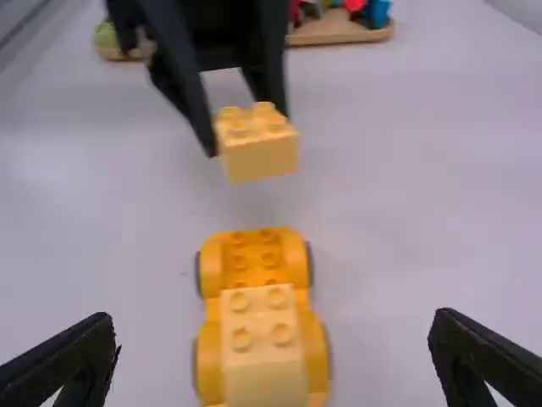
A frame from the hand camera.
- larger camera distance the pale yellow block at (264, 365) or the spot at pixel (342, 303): the spot at pixel (342, 303)
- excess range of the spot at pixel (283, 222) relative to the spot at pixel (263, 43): 6.8 centimeters
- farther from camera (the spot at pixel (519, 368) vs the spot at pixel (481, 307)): the spot at pixel (481, 307)
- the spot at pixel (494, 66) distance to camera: 37.5 centimeters
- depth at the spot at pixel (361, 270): 20.0 centimeters
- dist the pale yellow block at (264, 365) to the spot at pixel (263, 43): 14.2 centimeters
